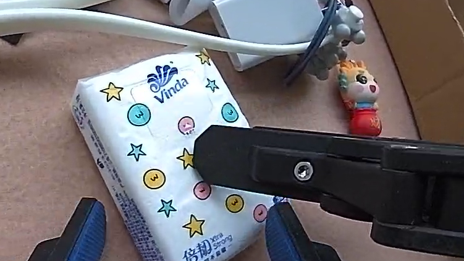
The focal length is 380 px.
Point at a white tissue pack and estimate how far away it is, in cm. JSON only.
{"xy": [140, 116], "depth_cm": 12.2}
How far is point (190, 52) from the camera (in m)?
0.139
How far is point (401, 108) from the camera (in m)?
0.241
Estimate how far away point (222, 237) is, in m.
0.119
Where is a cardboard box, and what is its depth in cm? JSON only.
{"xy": [449, 49], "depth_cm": 21.1}
